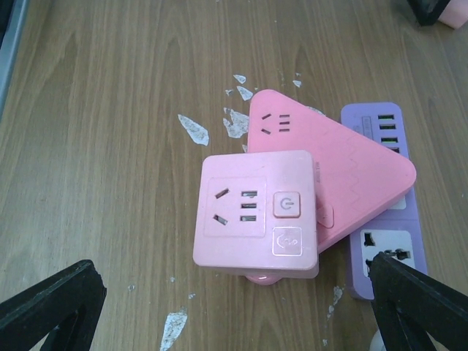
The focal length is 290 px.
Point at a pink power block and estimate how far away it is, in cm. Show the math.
Location: (256, 229)
Endpoints: (196, 221), (315, 215)
Apparent span = sqrt((315 - 196)^2 + (221 - 215)^2) = 119 px
Real span ≈ 5.8 cm
Depth = focal length * real span / apparent span = 290 * 5.8 / 119 = 14.1 cm
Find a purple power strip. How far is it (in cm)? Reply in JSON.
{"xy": [377, 121], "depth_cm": 23.8}
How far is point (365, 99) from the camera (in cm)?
29.6
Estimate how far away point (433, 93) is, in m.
0.317
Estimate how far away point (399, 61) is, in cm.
32.5
